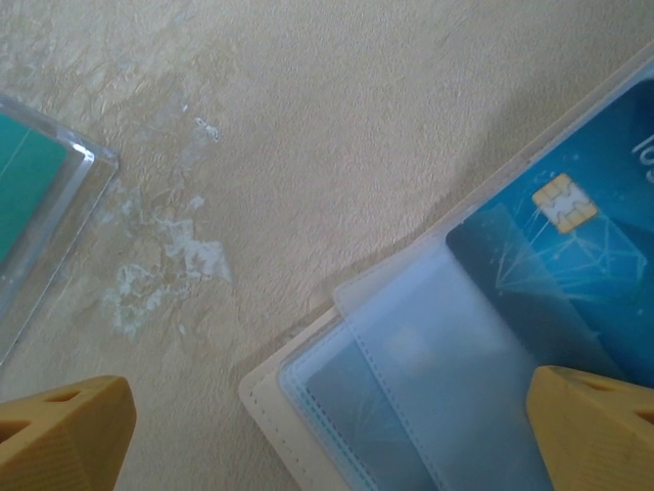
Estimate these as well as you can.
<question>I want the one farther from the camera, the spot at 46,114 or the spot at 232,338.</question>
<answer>The spot at 46,114.</answer>
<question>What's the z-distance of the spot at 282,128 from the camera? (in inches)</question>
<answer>Around 5.0 in.</answer>
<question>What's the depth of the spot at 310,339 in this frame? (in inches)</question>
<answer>Around 4.4 in.</answer>
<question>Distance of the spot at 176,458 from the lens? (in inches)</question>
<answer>Around 4.5 in.</answer>
